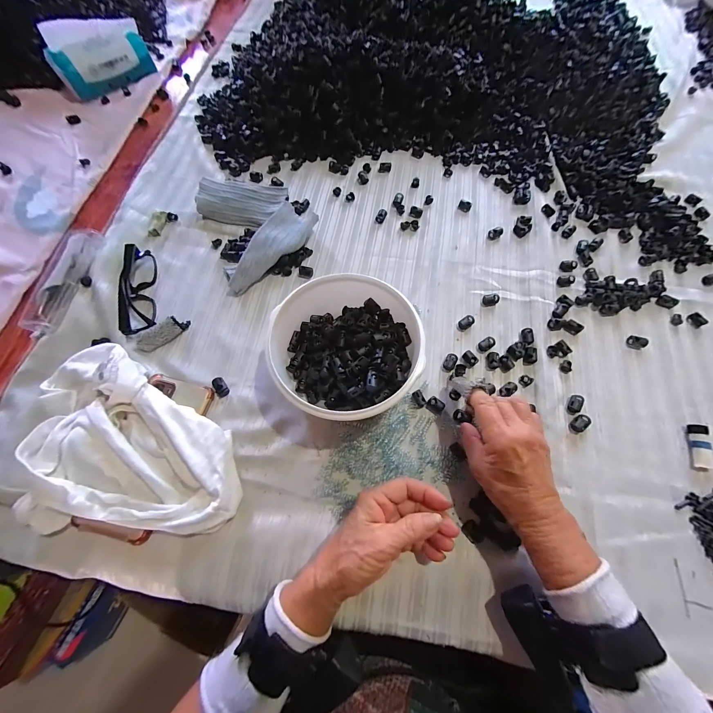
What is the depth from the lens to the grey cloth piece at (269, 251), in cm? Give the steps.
Edges: (228, 293), (311, 210)
Actual size parallel to the image plane ≈ 16.6 cm
Apparent size = √((311 - 228)² + (293 - 210)²) = 117 px
Focal length ≈ 300 px
Depth = focal length × actual size / apparent size = 300 × 16.6 / 117 = 42.6 cm
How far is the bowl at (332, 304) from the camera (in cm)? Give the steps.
Edges: (265, 348), (425, 347)
Actual size parallel to the image plane ≈ 18.7 cm
Apparent size = √((425 - 265)² + (348 - 347)²) = 160 px
Depth = focal length × actual size / apparent size = 300 × 18.7 / 160 = 35.1 cm
